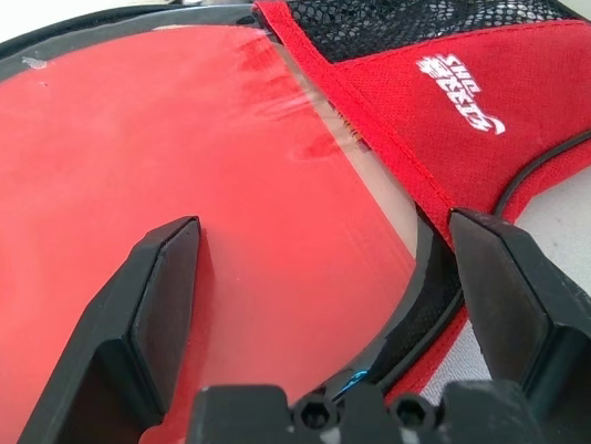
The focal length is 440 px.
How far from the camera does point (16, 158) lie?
5.70 inches

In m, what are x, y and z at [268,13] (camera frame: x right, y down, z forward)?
(-0.011, -0.084, 0.174)

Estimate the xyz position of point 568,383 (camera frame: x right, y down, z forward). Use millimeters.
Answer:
(46, 27, 74)

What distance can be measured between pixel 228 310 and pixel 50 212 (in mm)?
67

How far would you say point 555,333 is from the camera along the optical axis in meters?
0.073

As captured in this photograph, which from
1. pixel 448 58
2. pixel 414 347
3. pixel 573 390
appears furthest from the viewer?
pixel 448 58

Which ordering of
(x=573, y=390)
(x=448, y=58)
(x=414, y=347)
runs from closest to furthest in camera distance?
(x=573, y=390) < (x=414, y=347) < (x=448, y=58)

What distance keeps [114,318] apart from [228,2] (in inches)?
7.33

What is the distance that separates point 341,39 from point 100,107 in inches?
3.72

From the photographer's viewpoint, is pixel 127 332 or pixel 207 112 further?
pixel 207 112

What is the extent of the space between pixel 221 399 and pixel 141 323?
2.5 cm

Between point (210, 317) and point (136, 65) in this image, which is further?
point (136, 65)

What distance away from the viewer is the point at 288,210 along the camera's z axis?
5.31 inches

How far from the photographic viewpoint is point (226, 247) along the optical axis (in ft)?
0.421

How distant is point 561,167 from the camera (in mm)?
146

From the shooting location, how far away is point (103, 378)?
2.92 inches

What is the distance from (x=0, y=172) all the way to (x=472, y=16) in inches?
7.36

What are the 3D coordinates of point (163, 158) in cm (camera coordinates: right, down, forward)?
(-4.5, -2.1, 14.7)

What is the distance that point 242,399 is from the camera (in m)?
0.063

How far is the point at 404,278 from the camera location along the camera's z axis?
0.126 meters

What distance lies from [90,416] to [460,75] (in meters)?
0.151

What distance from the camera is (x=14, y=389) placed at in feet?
0.360

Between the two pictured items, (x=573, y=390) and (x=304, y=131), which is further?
(x=304, y=131)
